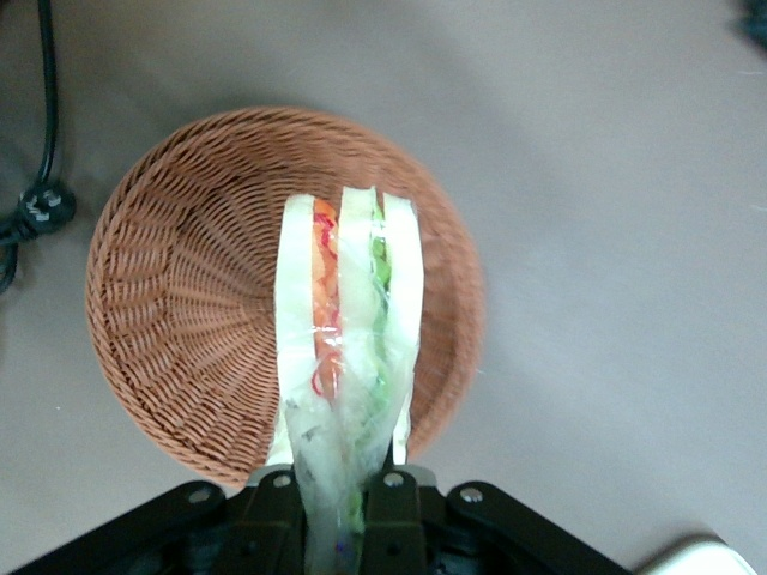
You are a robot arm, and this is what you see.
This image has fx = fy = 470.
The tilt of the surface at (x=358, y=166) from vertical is 34 deg.
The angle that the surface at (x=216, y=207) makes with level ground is 8 deg.
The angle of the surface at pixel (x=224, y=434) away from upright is 34 deg.
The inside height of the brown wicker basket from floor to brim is 45mm.
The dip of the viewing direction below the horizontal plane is 79 deg.
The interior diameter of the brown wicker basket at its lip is 269mm.
